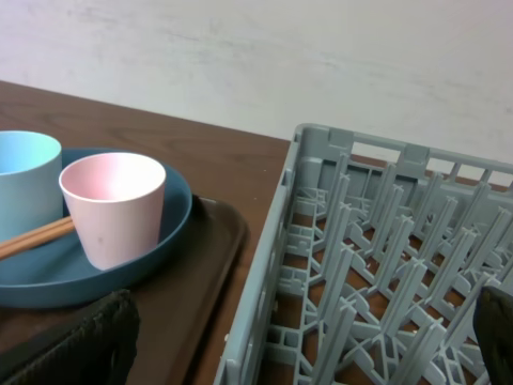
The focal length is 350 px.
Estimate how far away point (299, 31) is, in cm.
54.0
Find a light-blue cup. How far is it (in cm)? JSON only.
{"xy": [10, 159], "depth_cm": 29.9}
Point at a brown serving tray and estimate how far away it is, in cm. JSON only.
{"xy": [176, 294], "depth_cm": 29.2}
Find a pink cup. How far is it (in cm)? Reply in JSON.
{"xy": [112, 182], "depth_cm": 30.6}
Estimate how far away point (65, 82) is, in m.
0.629
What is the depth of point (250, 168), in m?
0.514
